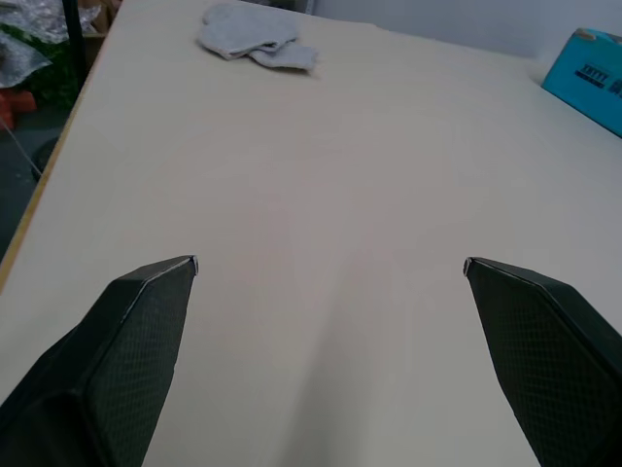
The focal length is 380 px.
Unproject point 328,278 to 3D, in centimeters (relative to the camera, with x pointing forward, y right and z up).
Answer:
(18.9, 0.8, -2.3)

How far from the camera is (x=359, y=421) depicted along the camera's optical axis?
0.14m

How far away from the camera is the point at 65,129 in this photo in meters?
0.24

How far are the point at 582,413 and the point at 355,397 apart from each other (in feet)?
0.32

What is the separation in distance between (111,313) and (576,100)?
27.87 inches

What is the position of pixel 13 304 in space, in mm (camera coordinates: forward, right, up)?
(149, -119, -29)

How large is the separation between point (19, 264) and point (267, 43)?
33.0 cm

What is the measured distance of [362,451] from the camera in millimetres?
133

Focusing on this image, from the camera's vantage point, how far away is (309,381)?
148 millimetres

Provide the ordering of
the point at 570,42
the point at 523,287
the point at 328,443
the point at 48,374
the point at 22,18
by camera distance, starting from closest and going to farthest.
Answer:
the point at 48,374, the point at 523,287, the point at 328,443, the point at 570,42, the point at 22,18

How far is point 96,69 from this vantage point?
0.31 metres

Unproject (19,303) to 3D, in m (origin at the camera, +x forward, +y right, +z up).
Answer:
(0.150, -0.117, -0.028)

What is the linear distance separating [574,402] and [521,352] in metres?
0.01

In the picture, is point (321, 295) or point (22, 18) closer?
point (321, 295)

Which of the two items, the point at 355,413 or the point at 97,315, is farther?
the point at 355,413

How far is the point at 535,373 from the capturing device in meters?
0.07

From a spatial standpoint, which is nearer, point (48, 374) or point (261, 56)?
point (48, 374)

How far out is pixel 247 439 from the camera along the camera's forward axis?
0.413 ft

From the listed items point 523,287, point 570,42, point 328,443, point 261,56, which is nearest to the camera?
point 523,287

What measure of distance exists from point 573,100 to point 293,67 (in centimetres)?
45.6

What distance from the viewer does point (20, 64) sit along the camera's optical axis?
118.0cm

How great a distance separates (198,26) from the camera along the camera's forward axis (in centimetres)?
43.7
